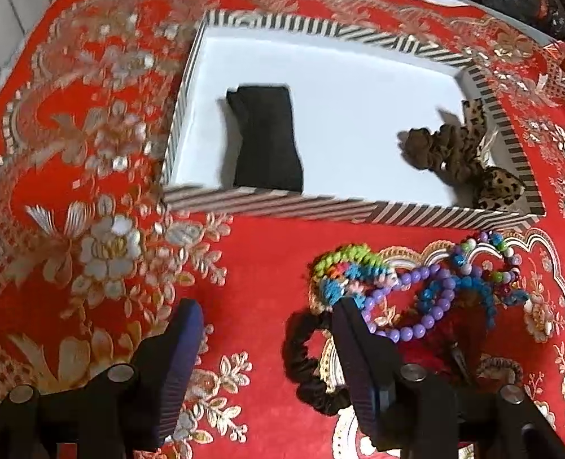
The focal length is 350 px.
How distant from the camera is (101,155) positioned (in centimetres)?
25.6

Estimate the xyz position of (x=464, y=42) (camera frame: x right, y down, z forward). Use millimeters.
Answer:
(304, -303, 452)

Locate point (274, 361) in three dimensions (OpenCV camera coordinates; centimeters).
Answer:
(-0.5, 8.4, 21.0)

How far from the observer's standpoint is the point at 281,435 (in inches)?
7.45

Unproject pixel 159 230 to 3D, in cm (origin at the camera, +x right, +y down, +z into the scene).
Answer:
(-8.8, 0.1, 23.7)

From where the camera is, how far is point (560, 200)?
325 mm

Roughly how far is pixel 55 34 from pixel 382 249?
462 millimetres

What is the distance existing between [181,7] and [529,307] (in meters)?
0.524

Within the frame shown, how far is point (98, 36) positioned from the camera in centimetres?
32.9

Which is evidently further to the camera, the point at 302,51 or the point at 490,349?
the point at 302,51

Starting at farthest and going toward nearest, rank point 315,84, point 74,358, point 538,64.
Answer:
1. point 538,64
2. point 315,84
3. point 74,358

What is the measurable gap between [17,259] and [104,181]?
0.095 metres

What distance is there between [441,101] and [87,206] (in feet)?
1.235

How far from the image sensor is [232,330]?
0.215 meters

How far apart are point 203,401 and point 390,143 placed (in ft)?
0.865

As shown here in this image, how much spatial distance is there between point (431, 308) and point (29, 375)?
0.283 m

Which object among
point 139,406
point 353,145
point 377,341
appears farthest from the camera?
point 353,145

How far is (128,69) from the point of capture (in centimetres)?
30.6

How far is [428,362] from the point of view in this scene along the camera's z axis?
20.4cm

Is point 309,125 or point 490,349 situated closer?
point 490,349

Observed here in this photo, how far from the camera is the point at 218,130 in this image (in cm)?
28.2

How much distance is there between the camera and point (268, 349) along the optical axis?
21.3cm

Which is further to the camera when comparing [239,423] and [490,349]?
[490,349]
